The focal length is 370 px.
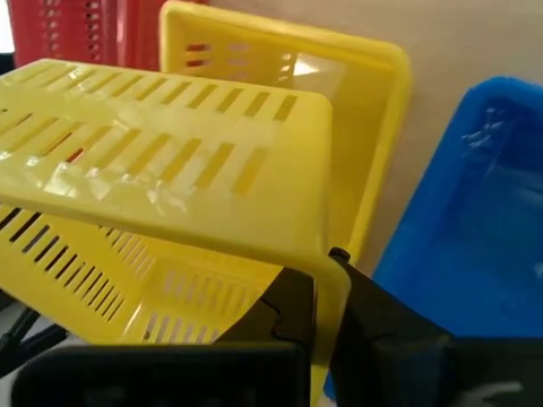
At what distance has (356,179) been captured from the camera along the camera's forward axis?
0.191 meters

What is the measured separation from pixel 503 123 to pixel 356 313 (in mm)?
106

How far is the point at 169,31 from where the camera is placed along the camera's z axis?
0.160m

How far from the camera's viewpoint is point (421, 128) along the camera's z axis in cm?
16.4

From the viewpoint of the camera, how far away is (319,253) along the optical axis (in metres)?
0.070

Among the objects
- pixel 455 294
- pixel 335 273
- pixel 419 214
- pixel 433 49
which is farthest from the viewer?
pixel 455 294

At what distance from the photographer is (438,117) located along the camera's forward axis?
0.158 metres

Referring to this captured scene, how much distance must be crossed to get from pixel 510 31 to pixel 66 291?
21.2cm

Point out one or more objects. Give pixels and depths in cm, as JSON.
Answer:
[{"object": "tilted yellow basket", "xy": [127, 215], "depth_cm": 7.4}]

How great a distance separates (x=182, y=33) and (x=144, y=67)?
1.36 inches

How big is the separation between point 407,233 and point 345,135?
0.241ft

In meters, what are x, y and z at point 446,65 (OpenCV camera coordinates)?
(0.072, -0.057, 0.150)

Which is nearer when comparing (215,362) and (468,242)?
(215,362)

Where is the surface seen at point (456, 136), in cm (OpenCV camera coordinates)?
(5.4, -2.0, 10.5)

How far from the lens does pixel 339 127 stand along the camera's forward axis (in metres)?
0.185

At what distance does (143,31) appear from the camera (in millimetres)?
176

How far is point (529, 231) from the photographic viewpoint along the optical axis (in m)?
0.151

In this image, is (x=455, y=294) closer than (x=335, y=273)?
No
